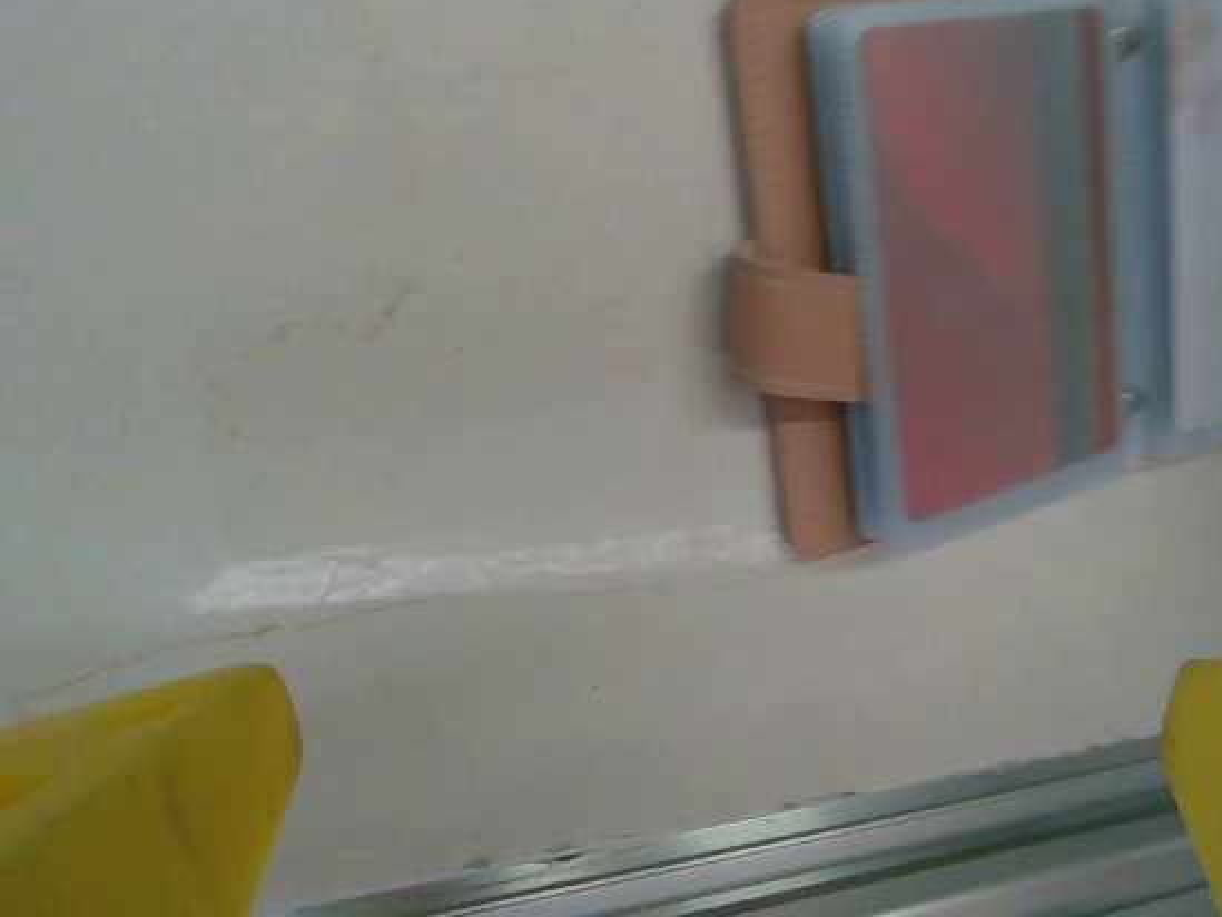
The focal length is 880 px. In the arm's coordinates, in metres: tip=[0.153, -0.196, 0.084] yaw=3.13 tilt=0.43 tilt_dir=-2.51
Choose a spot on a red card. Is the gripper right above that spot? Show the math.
Red card: pixel (980, 259)
Spot straight below the gripper: (594, 506)
Offset right in the picture: about 0.068 m
Offset up in the picture: about 0.043 m
Picture right, in the arm's axes = (cos(yaw), sin(yaw)) = (cos(3.13), sin(3.13)) = (-1.000, 0.012)
Picture up, in the arm's axes = (-sin(yaw), cos(yaw)) = (-0.012, -1.000)
Move = offset right * picture right + offset up * picture up = 0.068 * (-1.000, 0.012) + 0.043 * (-0.012, -1.000) = (-0.069, -0.042) m
Goal = tip + move = (0.153, -0.196) + (-0.069, -0.042) = (0.084, -0.238) m
Length of the move = sqrt((-0.069)^2 + (-0.042)^2) = 0.081 m
Lined up (within 0.02 m)? 0.081 >= 0.02, so no
